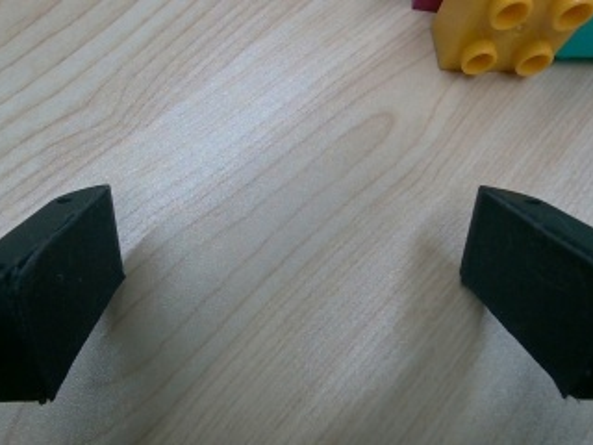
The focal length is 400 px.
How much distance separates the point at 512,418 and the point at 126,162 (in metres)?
0.112

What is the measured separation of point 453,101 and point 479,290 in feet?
0.198

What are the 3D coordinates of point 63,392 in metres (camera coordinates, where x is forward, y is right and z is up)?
(0.084, -0.051, -0.037)

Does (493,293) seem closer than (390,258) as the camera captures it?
Yes

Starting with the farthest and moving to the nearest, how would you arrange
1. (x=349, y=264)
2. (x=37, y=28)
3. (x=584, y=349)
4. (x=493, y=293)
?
(x=37, y=28) → (x=349, y=264) → (x=493, y=293) → (x=584, y=349)

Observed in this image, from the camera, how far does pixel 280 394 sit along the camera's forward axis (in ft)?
0.289

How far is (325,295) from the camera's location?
98mm

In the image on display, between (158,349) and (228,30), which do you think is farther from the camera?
(228,30)

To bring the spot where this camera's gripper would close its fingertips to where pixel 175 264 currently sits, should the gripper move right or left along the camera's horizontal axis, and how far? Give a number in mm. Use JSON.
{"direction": "left", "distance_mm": 27}

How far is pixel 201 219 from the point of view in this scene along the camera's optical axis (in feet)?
0.337

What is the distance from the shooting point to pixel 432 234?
0.106 meters

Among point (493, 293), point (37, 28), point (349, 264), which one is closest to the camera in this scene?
point (493, 293)

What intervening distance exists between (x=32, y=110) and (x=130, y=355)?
0.078 metres

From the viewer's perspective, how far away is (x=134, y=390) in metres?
0.085

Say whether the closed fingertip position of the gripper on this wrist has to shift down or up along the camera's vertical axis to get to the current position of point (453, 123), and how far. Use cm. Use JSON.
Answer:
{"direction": "up", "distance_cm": 2.5}

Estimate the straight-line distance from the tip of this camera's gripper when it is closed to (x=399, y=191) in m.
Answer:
0.031

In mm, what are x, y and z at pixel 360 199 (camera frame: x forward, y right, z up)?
(109, 17, 6)

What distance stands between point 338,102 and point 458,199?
0.044 m

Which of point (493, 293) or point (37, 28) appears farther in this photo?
point (37, 28)

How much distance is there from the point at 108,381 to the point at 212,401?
24 mm

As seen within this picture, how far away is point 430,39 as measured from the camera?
0.134 meters

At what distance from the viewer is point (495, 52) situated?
118mm

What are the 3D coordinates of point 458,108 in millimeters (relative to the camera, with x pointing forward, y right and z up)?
(123, 48, 34)

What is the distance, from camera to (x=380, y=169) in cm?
11.3

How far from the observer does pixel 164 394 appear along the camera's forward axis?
0.086 meters

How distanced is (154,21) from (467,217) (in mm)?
114

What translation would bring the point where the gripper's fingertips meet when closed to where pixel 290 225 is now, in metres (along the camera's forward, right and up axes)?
(-0.004, 0.002, -0.005)
